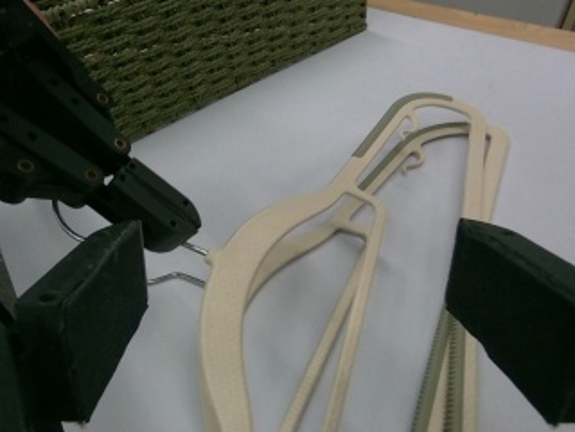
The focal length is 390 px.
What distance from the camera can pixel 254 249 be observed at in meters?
0.173

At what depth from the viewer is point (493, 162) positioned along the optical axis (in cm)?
28.2

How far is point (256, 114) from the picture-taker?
14.24 inches

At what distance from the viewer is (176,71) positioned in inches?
13.44

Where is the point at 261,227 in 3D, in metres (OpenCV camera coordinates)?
(-0.012, 0.005, 0.181)

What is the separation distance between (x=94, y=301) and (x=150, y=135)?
312 mm

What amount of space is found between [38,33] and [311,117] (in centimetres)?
23.7

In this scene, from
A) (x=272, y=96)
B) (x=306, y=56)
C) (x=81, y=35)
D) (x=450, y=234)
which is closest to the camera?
(x=450, y=234)

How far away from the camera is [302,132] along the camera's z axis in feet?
1.090

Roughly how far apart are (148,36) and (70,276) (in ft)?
0.982

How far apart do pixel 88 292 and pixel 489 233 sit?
0.085 meters

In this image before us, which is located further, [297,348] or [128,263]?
[297,348]

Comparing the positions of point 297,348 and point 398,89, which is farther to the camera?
point 398,89

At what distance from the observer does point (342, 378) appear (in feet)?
0.612

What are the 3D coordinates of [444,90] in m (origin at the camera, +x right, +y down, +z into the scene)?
(0.139, -0.111, 0.356)

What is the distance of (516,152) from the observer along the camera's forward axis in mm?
289

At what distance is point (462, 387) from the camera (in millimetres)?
178

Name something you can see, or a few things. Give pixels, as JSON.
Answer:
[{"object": "hangers", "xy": [268, 243]}]
